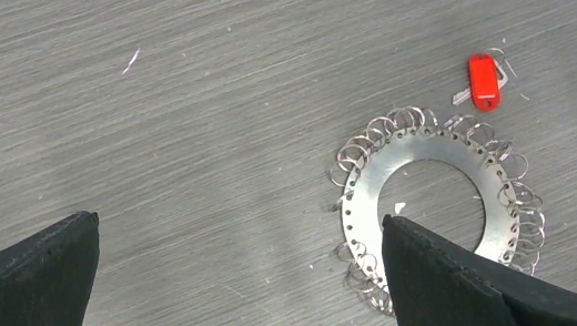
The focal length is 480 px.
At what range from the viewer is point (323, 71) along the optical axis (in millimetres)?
392

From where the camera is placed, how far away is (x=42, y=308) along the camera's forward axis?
10.3 cm

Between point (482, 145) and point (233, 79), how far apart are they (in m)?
0.205

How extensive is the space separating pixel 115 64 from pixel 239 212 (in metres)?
0.153

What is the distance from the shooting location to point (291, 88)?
0.387m

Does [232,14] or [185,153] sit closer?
[185,153]

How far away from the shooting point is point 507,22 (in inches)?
16.52

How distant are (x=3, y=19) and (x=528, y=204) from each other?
1.459ft

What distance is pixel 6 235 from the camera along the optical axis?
34.0 cm

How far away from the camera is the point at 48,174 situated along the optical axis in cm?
35.1

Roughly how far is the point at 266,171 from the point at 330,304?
11.1 centimetres

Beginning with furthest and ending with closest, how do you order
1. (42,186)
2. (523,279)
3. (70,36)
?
(70,36), (42,186), (523,279)

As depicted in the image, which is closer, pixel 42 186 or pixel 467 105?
pixel 42 186

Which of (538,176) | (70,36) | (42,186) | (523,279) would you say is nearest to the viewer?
(523,279)

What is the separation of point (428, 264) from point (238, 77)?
29.4cm

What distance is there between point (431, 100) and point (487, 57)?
0.061 m

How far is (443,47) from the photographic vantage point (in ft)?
1.341

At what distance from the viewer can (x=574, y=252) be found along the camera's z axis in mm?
390

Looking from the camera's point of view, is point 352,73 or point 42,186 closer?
point 42,186

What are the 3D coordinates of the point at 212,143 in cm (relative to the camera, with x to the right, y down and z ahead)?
(-6.0, -1.5, 37.1)

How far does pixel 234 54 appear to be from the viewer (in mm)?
386

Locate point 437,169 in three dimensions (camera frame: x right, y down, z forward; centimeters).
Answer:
(11.7, 0.5, 38.9)

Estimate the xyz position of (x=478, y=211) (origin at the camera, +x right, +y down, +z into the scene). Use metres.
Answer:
(0.148, 0.038, 0.387)
